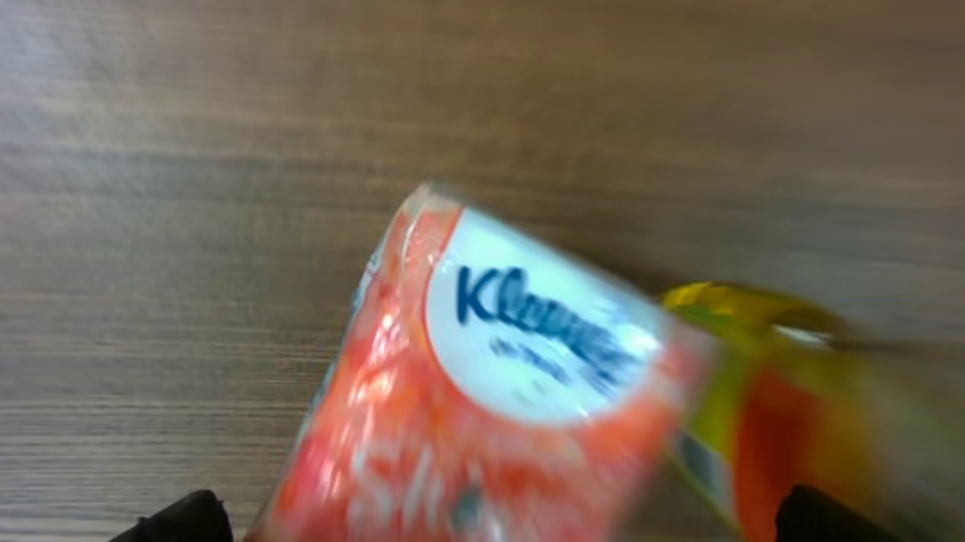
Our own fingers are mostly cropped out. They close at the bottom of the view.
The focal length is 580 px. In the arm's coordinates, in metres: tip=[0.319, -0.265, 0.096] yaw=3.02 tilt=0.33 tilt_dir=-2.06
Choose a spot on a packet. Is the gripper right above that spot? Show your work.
Packet: pixel (495, 415)
Spot straight below the gripper: (498, 523)
Error right in the image ≈ -0.001 m
Error up in the image ≈ 0.020 m
Image right, in the arm's axes = (cos(yaw), sin(yaw)) = (cos(3.02), sin(3.02)) = (-0.993, 0.121)
Image up, in the arm's axes = (-sin(yaw), cos(yaw)) = (-0.121, -0.993)
Move = error right × image right + error up × image up = -0.001 × (-0.993, 0.121) + 0.020 × (-0.121, -0.993) = (-0.001, -0.020) m
Goal = tip + move = (0.319, -0.265) + (-0.001, -0.020) = (0.318, -0.285) m
Length of the move = √((-0.001)² + (-0.020)²) = 0.02002 m
Lined up (within 0.02 m)? 0.02002 ≥ 0.02, so no
